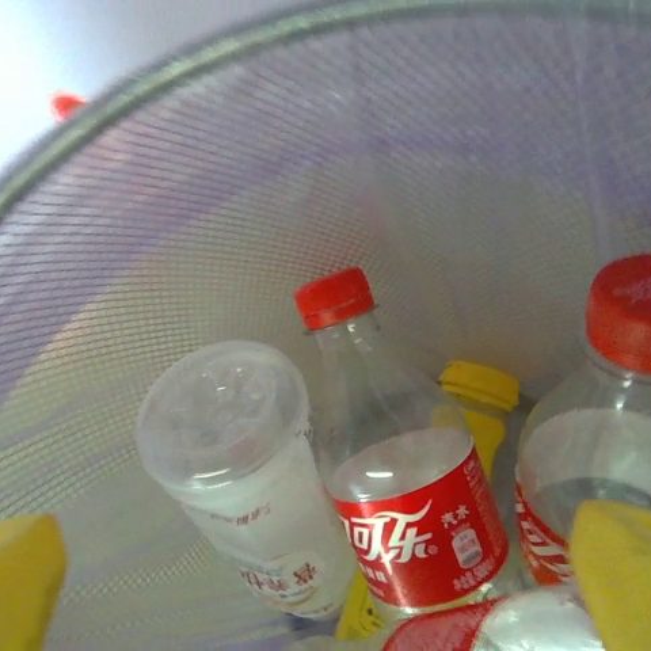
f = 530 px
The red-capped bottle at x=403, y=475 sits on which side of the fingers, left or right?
Right.
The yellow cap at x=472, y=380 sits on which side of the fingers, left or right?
Right.
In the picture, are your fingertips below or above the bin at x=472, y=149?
Below.
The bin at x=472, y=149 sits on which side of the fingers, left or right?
Right.
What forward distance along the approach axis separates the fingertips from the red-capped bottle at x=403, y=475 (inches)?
Approx. 3.1 inches.
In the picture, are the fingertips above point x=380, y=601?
Yes.
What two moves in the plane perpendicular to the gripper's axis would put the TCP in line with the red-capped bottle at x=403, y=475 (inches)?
1.3 inches to the right, 2.2 inches down.
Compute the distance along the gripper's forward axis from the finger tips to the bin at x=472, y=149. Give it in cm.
Approx. 8.3 centimetres.
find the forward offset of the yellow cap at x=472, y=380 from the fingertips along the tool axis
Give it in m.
Approx. 0.172 metres.
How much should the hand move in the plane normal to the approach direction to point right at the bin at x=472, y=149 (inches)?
1.7 inches to the right, 2.2 inches up.
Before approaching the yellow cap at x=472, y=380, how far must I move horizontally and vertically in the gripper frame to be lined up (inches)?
3.4 inches to the right, 2.8 inches down.
